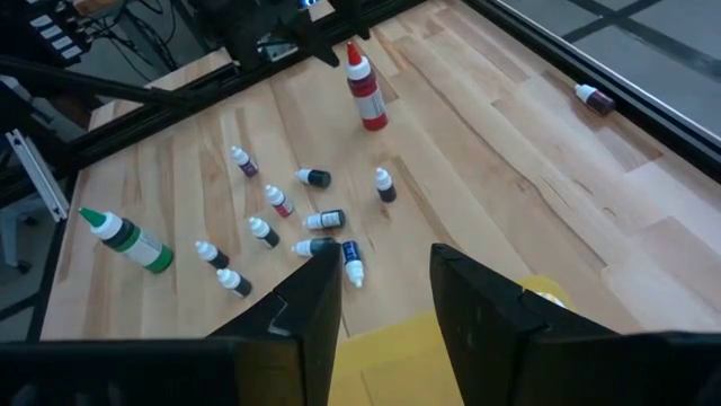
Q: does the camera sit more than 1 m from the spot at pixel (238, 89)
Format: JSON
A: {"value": false}
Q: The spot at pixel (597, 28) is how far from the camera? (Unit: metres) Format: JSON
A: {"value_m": 1.702}
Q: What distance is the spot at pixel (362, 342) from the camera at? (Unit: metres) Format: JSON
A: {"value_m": 0.333}
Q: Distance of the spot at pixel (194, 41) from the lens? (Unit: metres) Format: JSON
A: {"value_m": 2.148}
